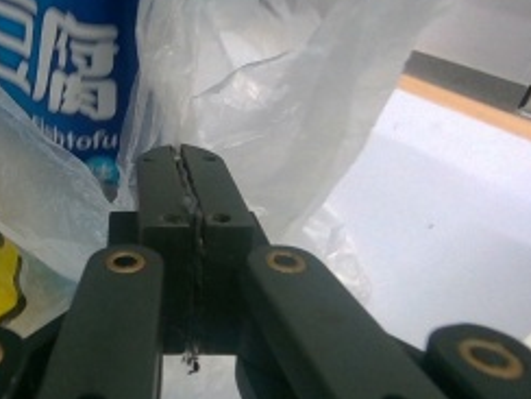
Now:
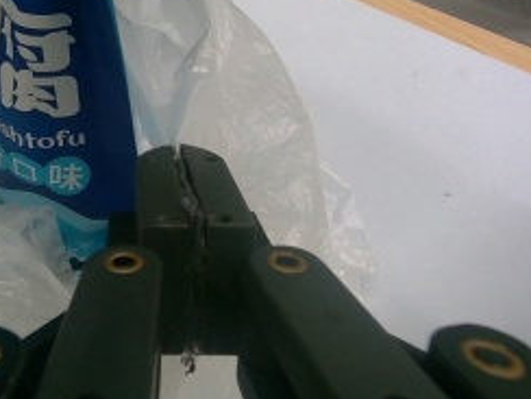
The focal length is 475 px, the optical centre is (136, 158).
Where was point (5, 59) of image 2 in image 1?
[56, 69]
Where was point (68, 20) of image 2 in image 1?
[116, 31]
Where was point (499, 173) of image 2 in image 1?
[476, 209]
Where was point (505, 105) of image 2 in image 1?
[477, 153]
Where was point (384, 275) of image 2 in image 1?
[377, 295]
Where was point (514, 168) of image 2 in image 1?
[489, 205]
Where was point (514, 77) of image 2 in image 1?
[483, 130]
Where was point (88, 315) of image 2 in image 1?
on the gripper
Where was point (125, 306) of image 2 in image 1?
on the gripper
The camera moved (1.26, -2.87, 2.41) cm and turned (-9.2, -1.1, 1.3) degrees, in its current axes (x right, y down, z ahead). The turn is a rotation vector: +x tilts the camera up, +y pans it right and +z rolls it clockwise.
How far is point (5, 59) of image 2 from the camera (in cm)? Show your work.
Match in image 1: (56, 69)
Lens distortion: small
With the camera's turn undone = (56, 69) rotated by (9.2, 1.1, -1.3) degrees = (59, -11)
Disparity in y = -11 - 59 = -70 px
Pixels from centre = -11 - 158 = -169 px
Depth = (focal length · move down - pixels from centre · move ahead) / disparity = (475 · (-2.87) - (-169) · 2.41) / (-70) = (-1363.25 - (-407.29)) / (-70) = -955.96 / (-70) = 13.7 cm
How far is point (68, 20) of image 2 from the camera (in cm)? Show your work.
Match in image 1: (116, 31)
Lens distortion: small
With the camera's turn undone = (116, 31) rotated by (9.2, 1.1, -1.3) degrees = (120, -55)
Disparity in y = -55 - 20 = -75 px
Pixels from centre = -55 - 158 = -213 px
Depth = (focal length · move down - pixels from centre · move ahead) / disparity = (475 · (-2.87) - (-213) · 2.41) / (-75) = (-1363.25 - (-513.33)) / (-75) = -849.92 / (-75) = 11.3 cm
